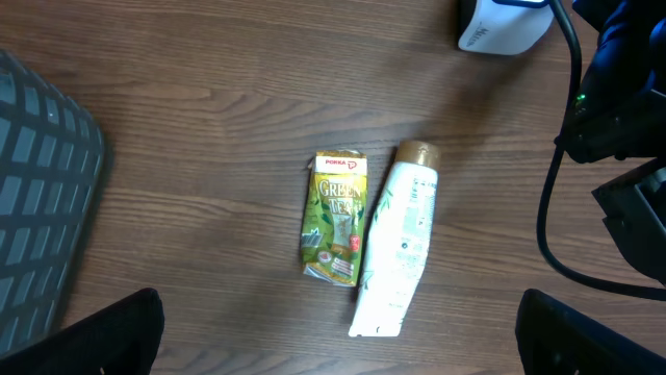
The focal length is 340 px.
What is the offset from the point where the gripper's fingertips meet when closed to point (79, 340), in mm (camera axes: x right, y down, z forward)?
(-50, -4, -29)

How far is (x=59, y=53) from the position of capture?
370 mm

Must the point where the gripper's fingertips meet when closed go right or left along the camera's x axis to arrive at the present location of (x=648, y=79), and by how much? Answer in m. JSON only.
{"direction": "right", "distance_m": 0.165}

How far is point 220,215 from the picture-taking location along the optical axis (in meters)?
0.372

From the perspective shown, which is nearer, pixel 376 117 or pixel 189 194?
pixel 189 194

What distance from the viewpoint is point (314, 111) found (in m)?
0.391

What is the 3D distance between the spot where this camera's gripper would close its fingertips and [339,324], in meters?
0.302

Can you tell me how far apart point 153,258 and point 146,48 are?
23.6 centimetres

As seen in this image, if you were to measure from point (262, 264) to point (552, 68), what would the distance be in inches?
16.91

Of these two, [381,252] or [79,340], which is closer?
[79,340]

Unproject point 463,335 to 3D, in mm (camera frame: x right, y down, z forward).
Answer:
(148, 168, 385)

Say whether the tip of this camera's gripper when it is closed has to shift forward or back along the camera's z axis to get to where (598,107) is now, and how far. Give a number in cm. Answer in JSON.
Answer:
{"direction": "forward", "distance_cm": 9.4}

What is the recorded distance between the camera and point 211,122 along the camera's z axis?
37.9 cm

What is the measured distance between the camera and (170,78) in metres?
0.379

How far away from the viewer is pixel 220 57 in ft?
1.268

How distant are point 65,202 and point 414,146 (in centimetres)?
32.8

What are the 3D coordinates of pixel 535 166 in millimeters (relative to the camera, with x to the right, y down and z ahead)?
(246, -28, 412)

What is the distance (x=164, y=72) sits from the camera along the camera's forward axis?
1.244ft

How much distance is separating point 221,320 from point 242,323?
0.077ft

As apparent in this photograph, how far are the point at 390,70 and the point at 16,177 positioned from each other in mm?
360

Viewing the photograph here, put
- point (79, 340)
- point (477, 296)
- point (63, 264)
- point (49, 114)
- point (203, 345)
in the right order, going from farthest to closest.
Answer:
point (477, 296), point (203, 345), point (63, 264), point (49, 114), point (79, 340)

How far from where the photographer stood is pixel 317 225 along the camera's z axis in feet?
1.146

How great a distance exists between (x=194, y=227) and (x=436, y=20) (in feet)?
1.241

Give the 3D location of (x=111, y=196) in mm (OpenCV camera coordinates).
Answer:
(-241, 8, 363)

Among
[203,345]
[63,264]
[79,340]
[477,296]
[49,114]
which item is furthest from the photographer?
[477,296]

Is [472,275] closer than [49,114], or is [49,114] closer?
[49,114]

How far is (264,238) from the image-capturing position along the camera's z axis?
374 mm
